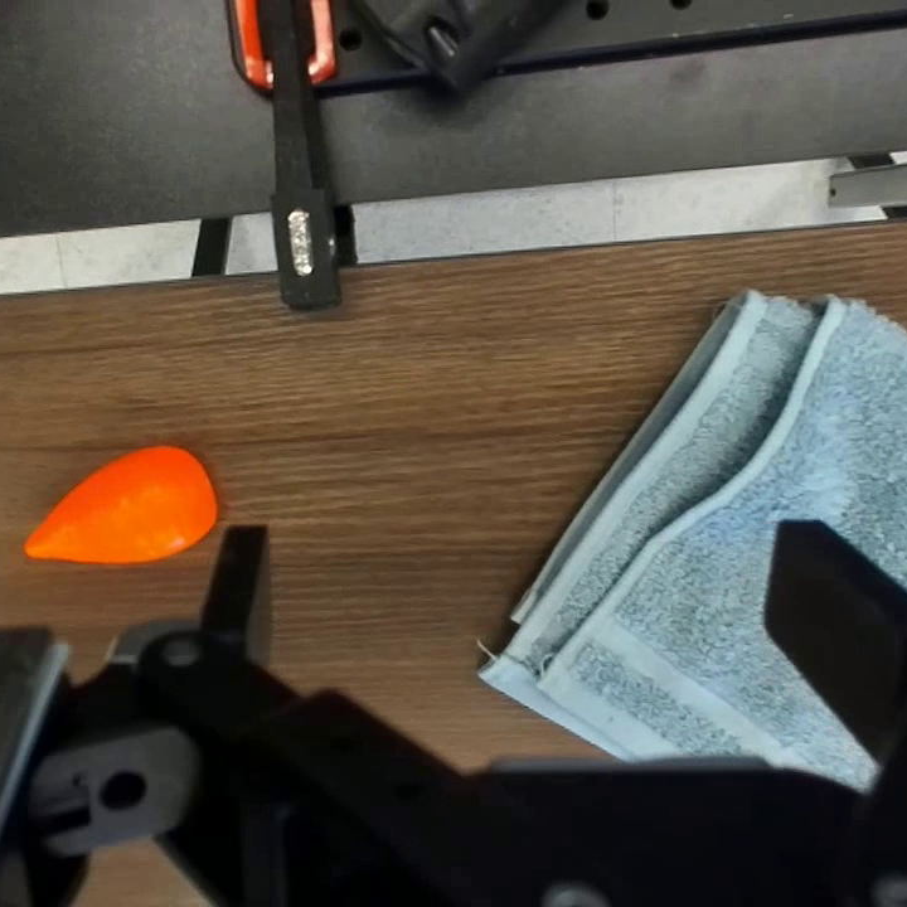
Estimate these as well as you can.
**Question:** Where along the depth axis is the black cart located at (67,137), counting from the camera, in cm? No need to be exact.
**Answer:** 35 cm or so.

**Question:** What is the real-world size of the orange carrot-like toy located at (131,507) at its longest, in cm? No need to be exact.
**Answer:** Best guess, 7 cm.

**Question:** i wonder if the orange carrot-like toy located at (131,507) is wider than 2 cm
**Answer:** Yes

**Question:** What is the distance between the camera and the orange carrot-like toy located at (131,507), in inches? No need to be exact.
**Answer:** It's 13 in away.

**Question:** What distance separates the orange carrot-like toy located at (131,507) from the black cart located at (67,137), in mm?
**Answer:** It comes to 141 mm.

